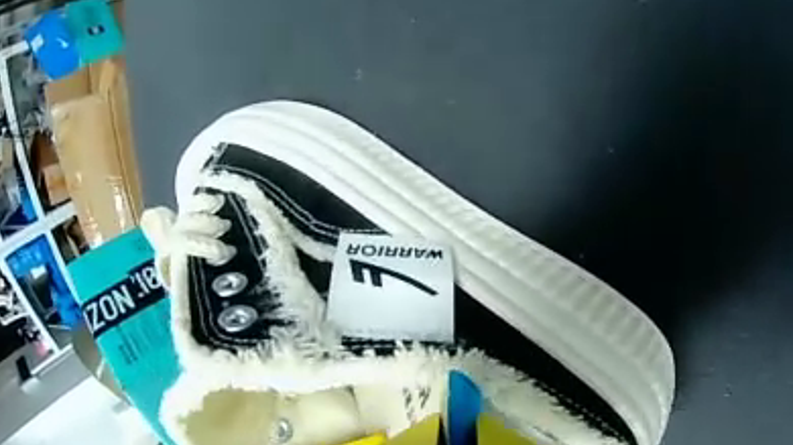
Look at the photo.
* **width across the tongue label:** 3.3 centimetres
